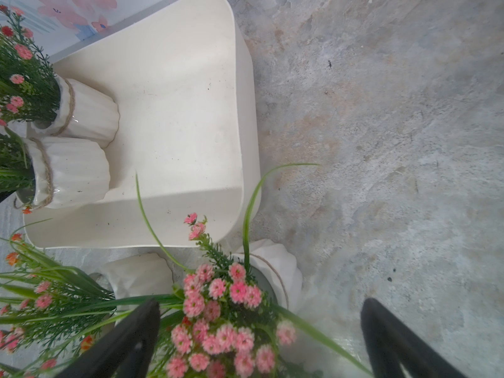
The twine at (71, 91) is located 385 mm from the end effector's fingertips.
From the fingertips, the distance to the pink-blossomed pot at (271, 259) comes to 111 mm.
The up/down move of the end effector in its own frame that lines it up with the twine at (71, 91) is 70 mm up.
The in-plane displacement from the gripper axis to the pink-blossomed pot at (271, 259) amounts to 6 mm to the right and 61 mm down.
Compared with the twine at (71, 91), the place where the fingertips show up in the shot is lower.
